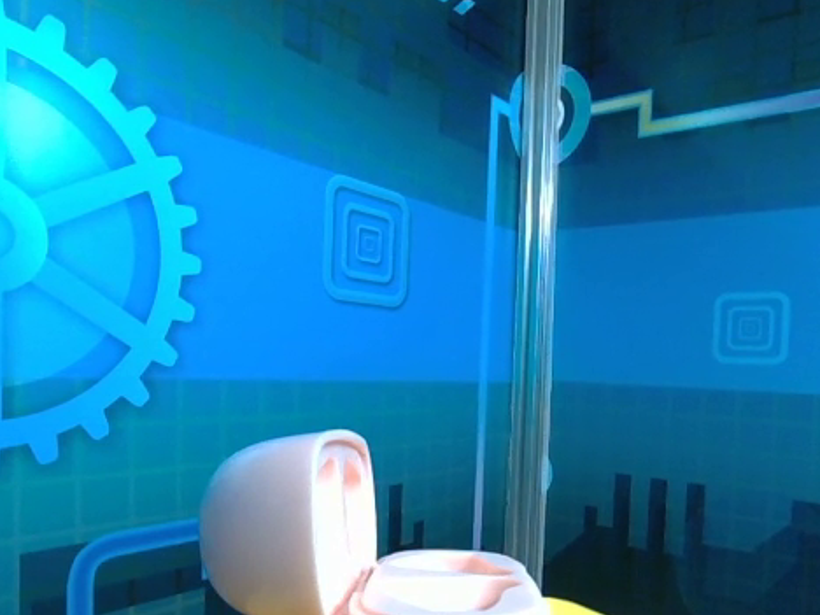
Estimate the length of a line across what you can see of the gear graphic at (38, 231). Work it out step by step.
Real span ≈ 27.4 cm
Opposite edges: (38, 25), (38, 459)
Span in the image = 459 − 25 = 434 px
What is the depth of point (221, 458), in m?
0.542
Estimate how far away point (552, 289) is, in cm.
85.8
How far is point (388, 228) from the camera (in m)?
0.680
